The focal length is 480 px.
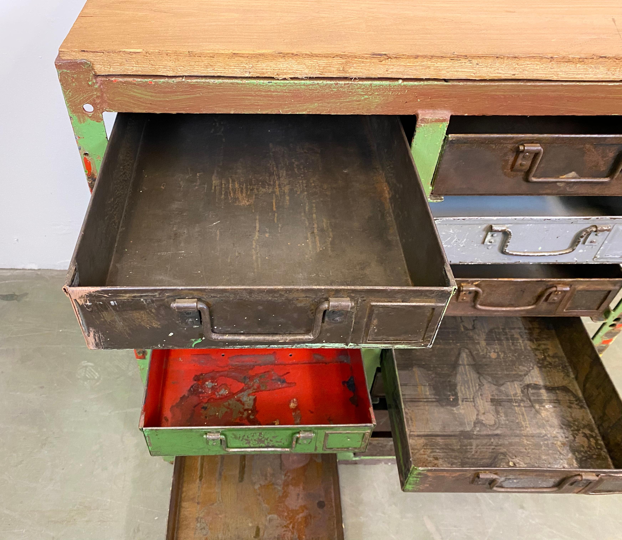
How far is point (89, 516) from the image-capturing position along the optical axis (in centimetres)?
144

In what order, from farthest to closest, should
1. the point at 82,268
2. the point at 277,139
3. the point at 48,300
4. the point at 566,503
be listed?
the point at 48,300
the point at 566,503
the point at 277,139
the point at 82,268

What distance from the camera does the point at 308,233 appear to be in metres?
1.02

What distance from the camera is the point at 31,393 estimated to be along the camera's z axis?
1.72 meters

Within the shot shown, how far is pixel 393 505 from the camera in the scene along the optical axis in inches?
59.8

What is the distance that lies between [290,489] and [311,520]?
4.0 inches

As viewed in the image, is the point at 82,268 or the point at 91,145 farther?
the point at 91,145

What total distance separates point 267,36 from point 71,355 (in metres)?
1.50

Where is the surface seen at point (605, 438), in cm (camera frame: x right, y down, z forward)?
(79, 45, 130)

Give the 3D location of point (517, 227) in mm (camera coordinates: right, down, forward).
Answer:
(469, -97, 1096)

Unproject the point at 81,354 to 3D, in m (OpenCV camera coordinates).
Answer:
(-0.89, 0.33, 1.86)

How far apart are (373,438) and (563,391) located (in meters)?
0.58

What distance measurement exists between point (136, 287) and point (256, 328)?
0.66 feet

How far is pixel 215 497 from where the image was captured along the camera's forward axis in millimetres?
1354

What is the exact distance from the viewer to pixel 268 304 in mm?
746

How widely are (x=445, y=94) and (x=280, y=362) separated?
884 mm

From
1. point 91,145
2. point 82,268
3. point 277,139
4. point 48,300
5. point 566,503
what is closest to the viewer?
point 82,268

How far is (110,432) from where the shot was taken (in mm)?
1636

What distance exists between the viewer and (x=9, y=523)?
141 centimetres

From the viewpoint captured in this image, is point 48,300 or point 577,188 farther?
point 48,300

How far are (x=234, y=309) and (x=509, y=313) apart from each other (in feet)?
2.76

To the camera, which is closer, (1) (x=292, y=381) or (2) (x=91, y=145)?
(2) (x=91, y=145)

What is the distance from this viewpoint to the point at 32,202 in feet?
6.31
